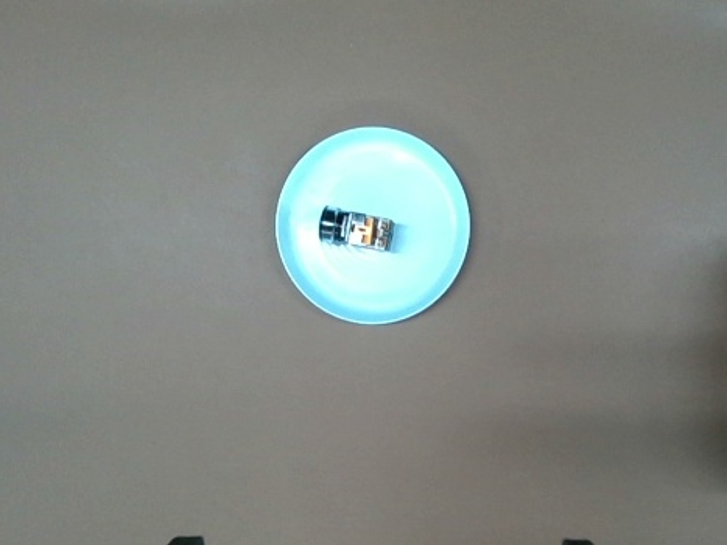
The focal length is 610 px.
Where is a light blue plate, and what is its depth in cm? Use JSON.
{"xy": [386, 173], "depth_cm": 58.1}
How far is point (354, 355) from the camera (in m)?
0.60
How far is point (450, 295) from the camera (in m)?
0.59
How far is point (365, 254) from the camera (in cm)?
59.0
